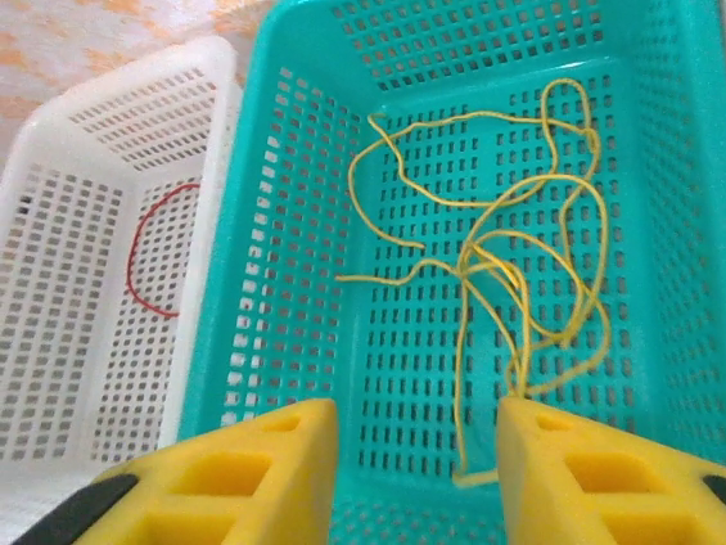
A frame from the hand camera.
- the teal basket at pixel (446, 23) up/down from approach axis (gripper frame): Up by 52 millimetres
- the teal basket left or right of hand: Right
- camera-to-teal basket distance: 332 millimetres
